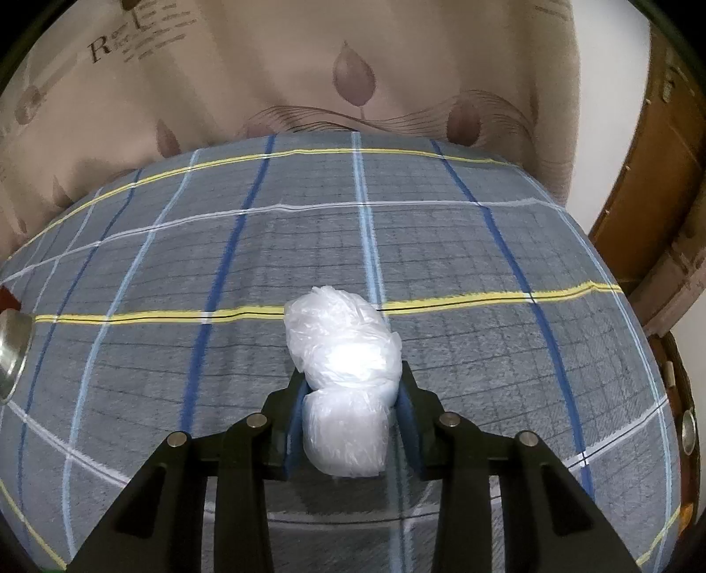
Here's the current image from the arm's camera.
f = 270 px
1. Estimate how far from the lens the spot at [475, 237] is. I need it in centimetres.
About 19.1 centimetres from the camera.
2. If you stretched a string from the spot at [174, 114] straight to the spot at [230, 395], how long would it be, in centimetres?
Roughly 36.5 centimetres.
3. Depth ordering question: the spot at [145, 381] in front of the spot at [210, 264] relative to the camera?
yes
